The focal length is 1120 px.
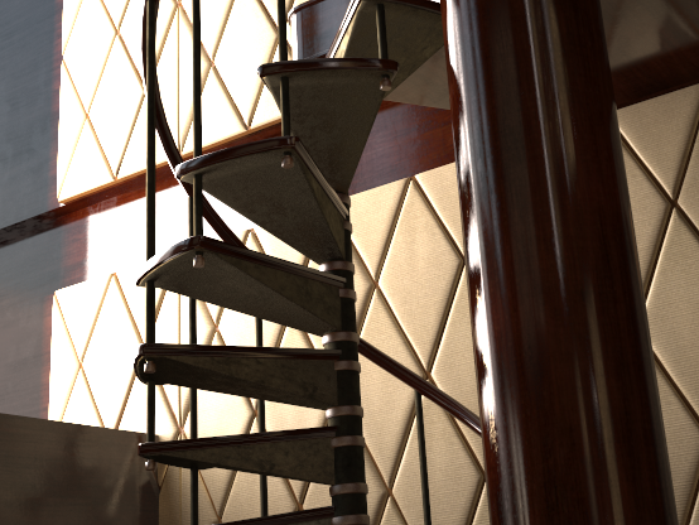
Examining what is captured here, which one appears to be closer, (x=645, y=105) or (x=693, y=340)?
(x=693, y=340)

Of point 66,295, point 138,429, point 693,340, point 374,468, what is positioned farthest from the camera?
point 66,295

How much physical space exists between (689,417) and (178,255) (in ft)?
4.04

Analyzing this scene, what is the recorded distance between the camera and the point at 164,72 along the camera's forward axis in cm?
398

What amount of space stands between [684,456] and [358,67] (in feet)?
3.85

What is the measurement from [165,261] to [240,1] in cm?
175

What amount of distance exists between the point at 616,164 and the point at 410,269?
1.25m

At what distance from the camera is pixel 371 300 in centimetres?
321

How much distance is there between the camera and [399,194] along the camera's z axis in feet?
10.6

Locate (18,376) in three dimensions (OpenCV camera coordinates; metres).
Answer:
(-1.17, 0.40, 4.09)

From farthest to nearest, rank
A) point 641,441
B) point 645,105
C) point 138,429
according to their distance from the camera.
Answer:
point 138,429
point 645,105
point 641,441

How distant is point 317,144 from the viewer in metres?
2.48

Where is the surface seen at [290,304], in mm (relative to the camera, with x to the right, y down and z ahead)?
(-125, 91, 2429)

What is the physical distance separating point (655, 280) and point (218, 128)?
1645mm

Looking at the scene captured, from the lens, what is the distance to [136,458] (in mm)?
3480

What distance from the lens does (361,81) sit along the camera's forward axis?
7.59 ft

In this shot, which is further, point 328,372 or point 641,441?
point 328,372

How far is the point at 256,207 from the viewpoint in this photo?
242 cm

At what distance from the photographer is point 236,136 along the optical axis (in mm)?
3713

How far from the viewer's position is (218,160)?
7.42 ft

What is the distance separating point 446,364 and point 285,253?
69 centimetres

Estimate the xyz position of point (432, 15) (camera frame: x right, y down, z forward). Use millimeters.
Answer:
(178, -532, 2398)

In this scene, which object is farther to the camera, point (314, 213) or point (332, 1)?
point (332, 1)
